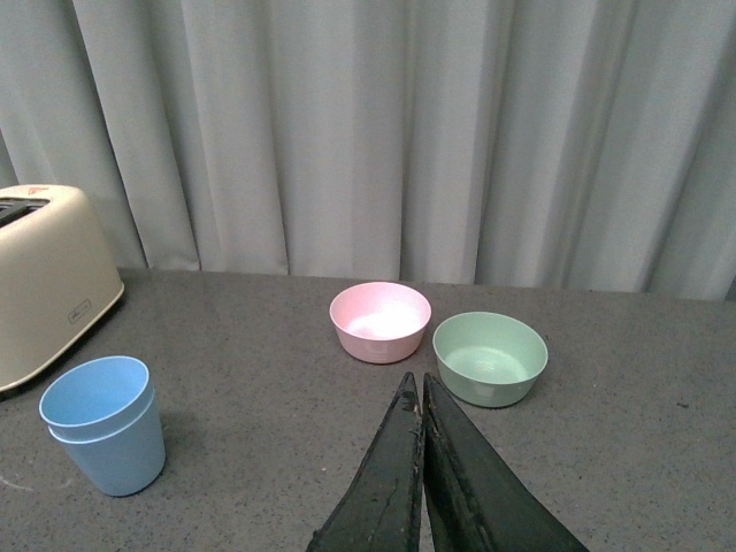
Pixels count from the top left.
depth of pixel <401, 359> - 531 millimeters
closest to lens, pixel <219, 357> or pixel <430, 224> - pixel <219, 357>
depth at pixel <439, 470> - 77 millimeters
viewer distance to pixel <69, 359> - 546 millimeters
